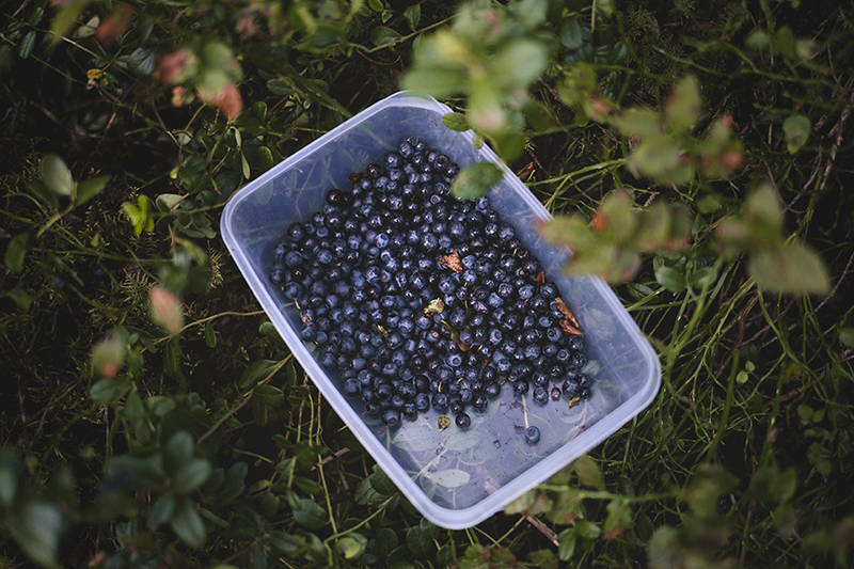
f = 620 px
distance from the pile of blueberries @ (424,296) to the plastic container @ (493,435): 0.078 m
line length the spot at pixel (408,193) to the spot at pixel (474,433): 0.125 m
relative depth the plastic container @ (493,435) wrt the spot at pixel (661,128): 0.128 m
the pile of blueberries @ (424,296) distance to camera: 0.309 m
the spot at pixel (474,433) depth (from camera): 0.312 m
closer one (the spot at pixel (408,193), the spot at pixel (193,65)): The spot at pixel (193,65)
